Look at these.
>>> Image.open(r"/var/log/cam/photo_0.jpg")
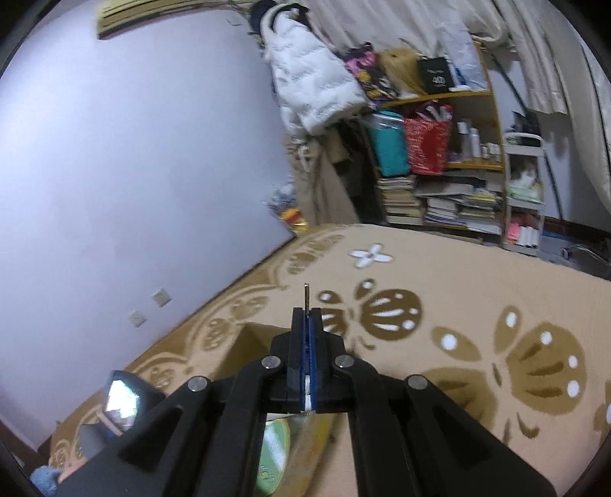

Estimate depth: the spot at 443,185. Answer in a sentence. I'd say 96.9 centimetres.
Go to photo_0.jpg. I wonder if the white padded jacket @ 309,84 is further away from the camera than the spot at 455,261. Yes.
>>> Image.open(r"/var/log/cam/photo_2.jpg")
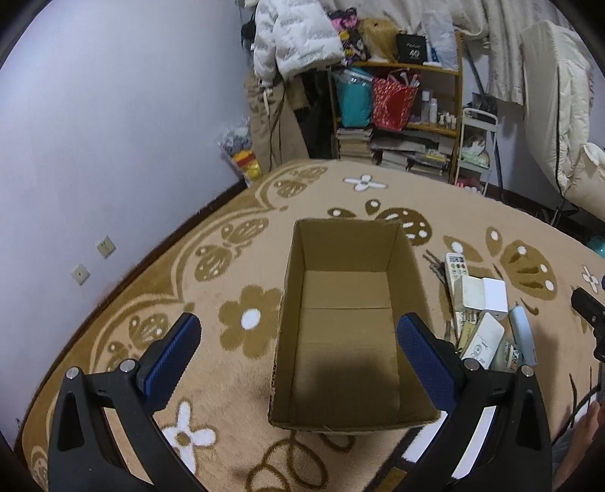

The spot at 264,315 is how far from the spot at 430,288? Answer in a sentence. It's about 26.2 centimetres.
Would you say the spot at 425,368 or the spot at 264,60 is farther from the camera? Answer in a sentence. I'd go with the spot at 264,60.
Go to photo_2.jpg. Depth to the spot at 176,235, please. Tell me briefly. 118.6 centimetres.
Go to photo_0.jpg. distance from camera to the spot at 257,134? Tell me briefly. 128.5 centimetres from the camera.
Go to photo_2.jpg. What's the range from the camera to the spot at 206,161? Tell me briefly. Estimated at 119.7 centimetres.
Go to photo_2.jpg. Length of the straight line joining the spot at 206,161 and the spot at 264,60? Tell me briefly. 64.9 centimetres
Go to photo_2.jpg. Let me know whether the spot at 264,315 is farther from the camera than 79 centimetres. No.
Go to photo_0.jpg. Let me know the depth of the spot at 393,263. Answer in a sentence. The camera is 47.7 centimetres from the spot at 393,263.
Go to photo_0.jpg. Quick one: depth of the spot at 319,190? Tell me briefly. Estimated at 127.1 centimetres.
